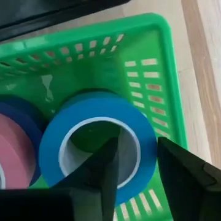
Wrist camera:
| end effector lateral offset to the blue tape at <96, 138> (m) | left 0.029 |
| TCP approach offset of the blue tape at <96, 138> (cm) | 3.7 |
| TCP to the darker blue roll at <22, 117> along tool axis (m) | 0.006 |
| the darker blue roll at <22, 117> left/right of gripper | left |
